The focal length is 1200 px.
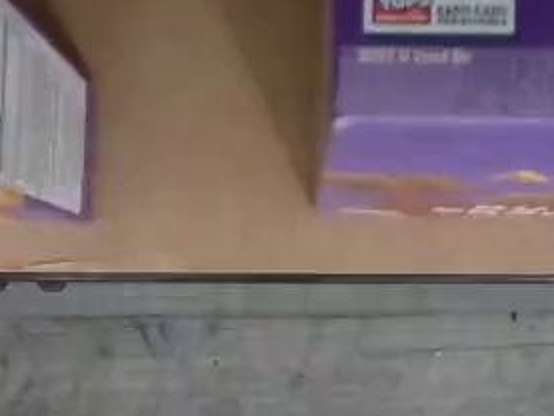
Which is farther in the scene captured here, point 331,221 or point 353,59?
point 331,221

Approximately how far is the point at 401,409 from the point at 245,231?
11.1 cm

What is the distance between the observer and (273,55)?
40.1 cm

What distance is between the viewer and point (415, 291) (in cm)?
46.5

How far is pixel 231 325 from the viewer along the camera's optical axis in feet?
1.526

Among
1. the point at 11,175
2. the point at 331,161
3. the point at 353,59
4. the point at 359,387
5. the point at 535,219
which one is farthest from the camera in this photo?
the point at 359,387

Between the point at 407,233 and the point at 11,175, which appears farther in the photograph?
the point at 407,233

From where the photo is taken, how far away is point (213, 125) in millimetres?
400

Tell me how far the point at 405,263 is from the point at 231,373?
0.100 m

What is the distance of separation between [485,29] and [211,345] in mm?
285

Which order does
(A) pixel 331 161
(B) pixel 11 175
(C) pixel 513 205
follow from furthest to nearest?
(C) pixel 513 205 > (B) pixel 11 175 > (A) pixel 331 161

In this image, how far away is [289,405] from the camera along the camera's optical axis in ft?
1.518

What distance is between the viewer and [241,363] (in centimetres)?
46.4

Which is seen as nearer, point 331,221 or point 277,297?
point 331,221

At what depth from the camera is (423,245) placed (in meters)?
0.398

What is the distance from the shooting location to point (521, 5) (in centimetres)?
19.9

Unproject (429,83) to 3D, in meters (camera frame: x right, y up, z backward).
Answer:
(0.025, 0.021, -0.199)

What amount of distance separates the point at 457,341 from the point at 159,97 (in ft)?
0.505

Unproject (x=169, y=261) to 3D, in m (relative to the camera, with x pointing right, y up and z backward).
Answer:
(-0.036, -0.018, -0.399)

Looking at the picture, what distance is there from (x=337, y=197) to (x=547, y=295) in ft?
0.555

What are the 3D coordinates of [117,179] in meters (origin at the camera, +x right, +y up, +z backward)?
(-0.053, 0.010, -0.400)

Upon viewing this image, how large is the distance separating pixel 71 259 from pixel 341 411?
5.03 inches

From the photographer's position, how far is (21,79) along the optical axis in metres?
0.292
